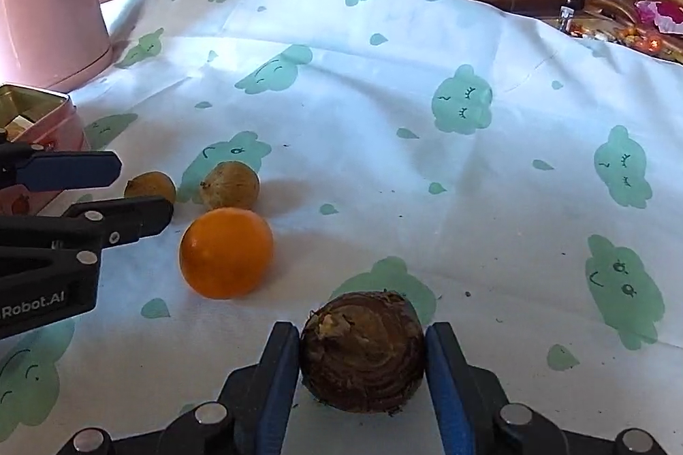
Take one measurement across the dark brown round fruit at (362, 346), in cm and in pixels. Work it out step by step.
Real size ≈ 3.5 cm
Endpoints: (362, 292), (362, 413)
Apparent size = 413 - 292 = 121 px
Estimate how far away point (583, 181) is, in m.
0.23
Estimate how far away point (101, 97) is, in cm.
29.1
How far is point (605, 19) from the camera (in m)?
1.83
